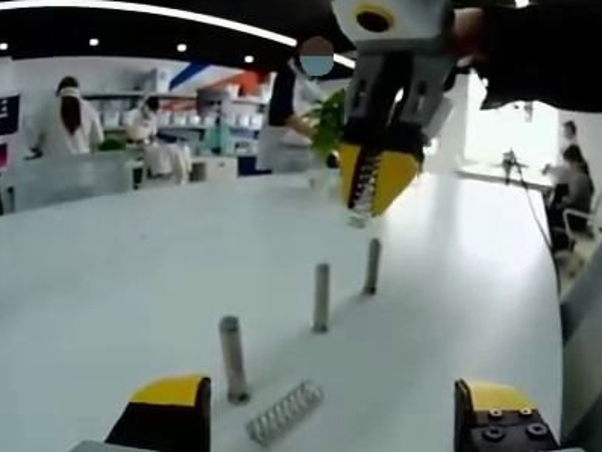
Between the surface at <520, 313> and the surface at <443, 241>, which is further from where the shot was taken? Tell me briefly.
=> the surface at <443, 241>
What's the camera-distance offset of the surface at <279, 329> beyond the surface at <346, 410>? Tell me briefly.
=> 9.3 cm farther.
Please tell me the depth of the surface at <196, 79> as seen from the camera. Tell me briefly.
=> Approximately 446.6 cm.
